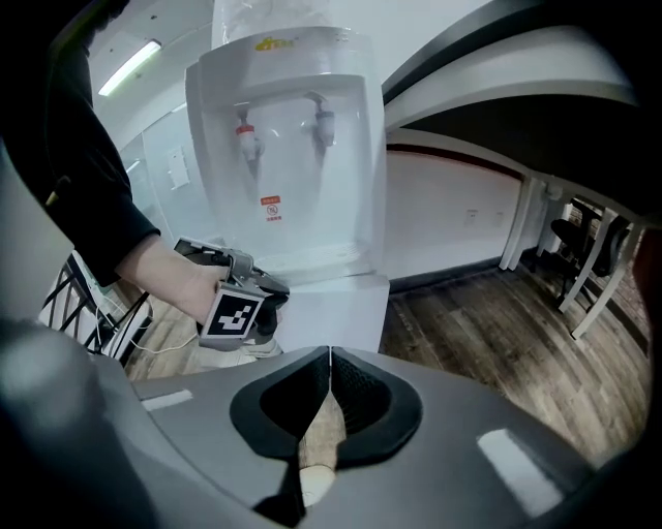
Is pixel (416, 259) less than 30 cm from the camera? no
Is pixel (266, 346) less than 38 cm from the camera? no
Is pixel (274, 376) less than 3.9 cm from the camera? no
Is pixel (417, 338) less than 26 cm from the camera? no
Is pixel (422, 240) less than 110 cm from the camera? yes
Is pixel (427, 266) less than 30 cm from the camera? no
